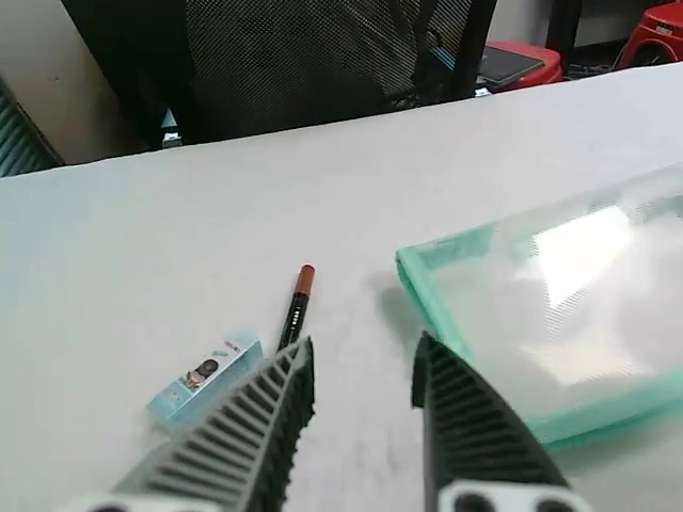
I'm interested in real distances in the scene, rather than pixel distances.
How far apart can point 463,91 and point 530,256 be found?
476mm

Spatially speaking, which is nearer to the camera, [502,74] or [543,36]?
[502,74]

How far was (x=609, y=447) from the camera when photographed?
0.210m

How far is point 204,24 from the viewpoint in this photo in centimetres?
57.0

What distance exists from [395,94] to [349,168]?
1.119 ft

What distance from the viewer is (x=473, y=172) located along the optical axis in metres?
0.384

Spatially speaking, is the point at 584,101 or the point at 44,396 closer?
the point at 44,396

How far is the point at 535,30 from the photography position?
79.77 inches

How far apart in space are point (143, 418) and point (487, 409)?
0.662 feet

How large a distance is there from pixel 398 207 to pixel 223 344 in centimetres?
16.7

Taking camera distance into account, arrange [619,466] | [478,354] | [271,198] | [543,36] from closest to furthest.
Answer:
1. [619,466]
2. [478,354]
3. [271,198]
4. [543,36]

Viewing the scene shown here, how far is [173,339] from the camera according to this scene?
11.06 inches

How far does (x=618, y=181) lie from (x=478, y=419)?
32.8cm

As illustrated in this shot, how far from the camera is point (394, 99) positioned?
705mm

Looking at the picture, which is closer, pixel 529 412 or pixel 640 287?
pixel 529 412

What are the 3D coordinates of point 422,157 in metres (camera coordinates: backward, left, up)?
(-0.408, -0.068, 0.085)

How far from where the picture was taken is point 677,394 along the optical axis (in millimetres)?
214

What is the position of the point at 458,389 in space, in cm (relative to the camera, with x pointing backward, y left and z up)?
(-10.5, -2.5, -2.9)

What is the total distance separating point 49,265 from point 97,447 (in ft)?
0.552

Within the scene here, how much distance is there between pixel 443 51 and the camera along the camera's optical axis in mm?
670

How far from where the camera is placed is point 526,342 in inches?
10.04

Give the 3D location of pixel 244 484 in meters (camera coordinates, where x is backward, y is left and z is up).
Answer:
(-0.081, 0.016, -0.038)

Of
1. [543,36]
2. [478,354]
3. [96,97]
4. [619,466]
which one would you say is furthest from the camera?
[543,36]
